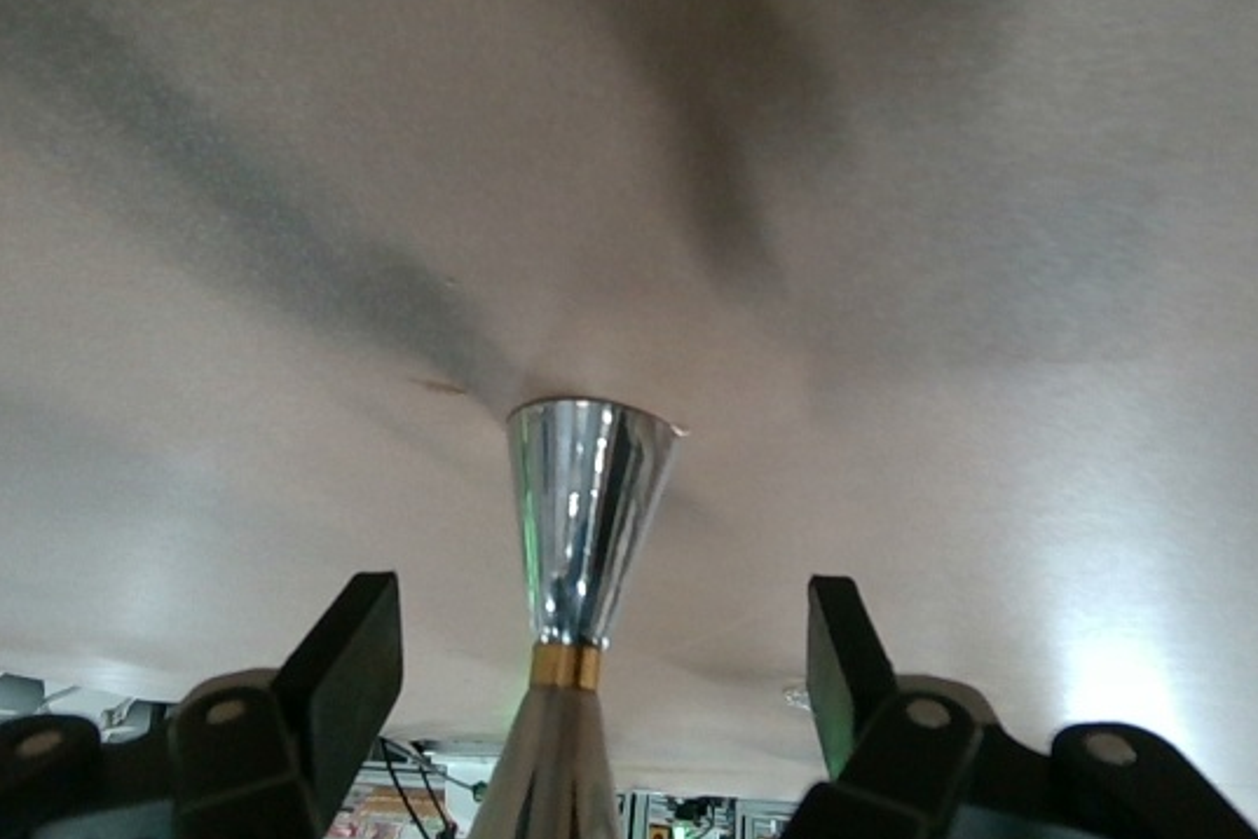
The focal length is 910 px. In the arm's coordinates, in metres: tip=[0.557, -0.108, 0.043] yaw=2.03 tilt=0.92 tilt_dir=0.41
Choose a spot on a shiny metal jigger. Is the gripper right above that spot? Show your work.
Shiny metal jigger: pixel (584, 493)
Spot straight below the gripper: (625, 383)
Offset right in the picture ~ -0.008 m
Offset up in the picture ~ -0.018 m
Picture right, in the arm's axes = (cos(yaw), sin(yaw)) = (cos(2.03), sin(2.03)) = (-0.443, 0.896)
Picture up, in the arm's axes = (-sin(yaw), cos(yaw)) = (-0.896, -0.443)
Move = offset right * picture right + offset up * picture up = -0.008 * (-0.443, 0.896) + (-0.018) * (-0.896, -0.443) = (0.020, 0.001) m
Target = tip + move = (0.557, -0.108) + (0.020, 0.001) = (0.577, -0.107) m
Length of the move = sqrt(0.020**2 + 0.001**2) = 0.02002 m
Lined up (within 0.02 m)? 0.02002 >= 0.02, so no
